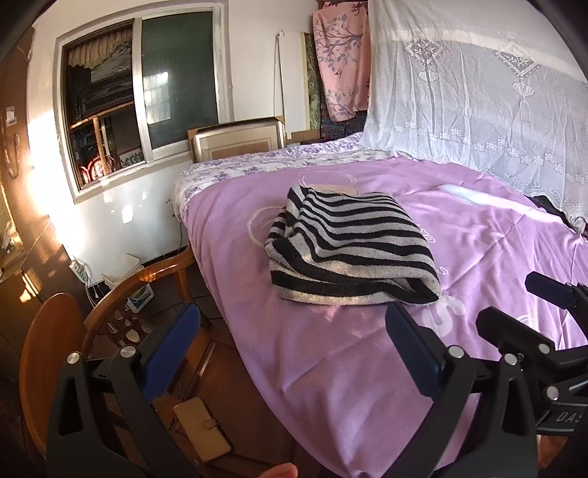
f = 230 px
(1) please estimate depth for the striped garment
Use a full sentence.
Solution: Measured from the camera, the striped garment is 23.3 cm away.
